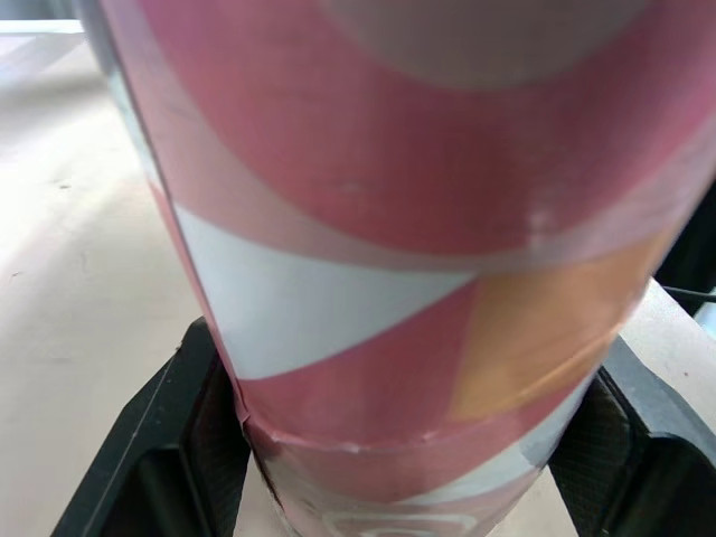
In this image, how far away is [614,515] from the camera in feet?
0.206

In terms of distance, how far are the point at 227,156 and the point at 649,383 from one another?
6.7 cm

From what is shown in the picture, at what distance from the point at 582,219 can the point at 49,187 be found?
24.0 centimetres

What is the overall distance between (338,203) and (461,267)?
0.017 meters

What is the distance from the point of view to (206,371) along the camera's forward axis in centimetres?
6.5

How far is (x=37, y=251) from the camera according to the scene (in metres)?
0.173

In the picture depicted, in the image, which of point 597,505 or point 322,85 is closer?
point 322,85

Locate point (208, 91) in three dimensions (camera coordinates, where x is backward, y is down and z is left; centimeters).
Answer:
(-4.7, -1.9, 1.6)

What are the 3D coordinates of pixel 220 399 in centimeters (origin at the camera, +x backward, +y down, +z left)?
(-6.6, 2.0, 2.1)

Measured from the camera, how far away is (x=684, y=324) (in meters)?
0.141

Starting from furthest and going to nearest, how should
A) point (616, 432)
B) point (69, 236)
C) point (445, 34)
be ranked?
point (69, 236) → point (616, 432) → point (445, 34)

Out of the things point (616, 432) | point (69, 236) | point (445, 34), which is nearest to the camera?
point (445, 34)

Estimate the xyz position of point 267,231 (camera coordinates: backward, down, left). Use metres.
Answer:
(-0.054, -0.005, 0.011)

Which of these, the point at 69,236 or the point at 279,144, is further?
the point at 69,236

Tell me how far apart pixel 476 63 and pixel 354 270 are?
26 millimetres

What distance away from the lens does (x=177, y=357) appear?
2.68 inches

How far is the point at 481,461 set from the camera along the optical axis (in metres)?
0.061

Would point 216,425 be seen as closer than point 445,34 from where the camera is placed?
No

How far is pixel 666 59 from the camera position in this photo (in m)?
0.046

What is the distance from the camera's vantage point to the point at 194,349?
0.226 ft

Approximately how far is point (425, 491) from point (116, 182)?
0.213m

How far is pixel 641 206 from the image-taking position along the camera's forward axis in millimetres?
58
